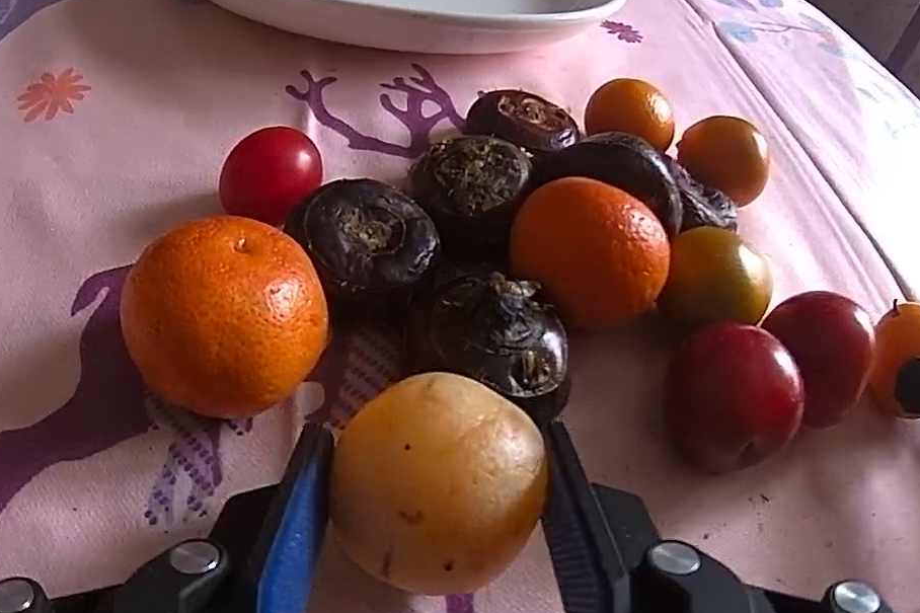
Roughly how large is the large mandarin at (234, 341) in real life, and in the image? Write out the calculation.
Physical span: about 4.4 cm
Opposite edges: (184, 222), (264, 410)
Apparent span = sqrt((264 - 184)^2 + (410 - 222)^2) = 204 px
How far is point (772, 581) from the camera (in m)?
0.131
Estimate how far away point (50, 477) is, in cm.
12.1
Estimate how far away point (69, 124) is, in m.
0.197
